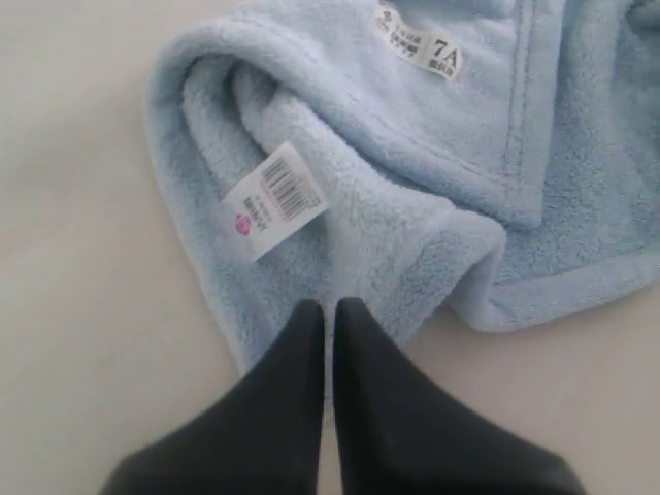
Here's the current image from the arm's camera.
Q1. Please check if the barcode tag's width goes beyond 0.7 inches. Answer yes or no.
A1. yes

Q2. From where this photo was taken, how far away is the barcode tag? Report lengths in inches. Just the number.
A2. 8.3

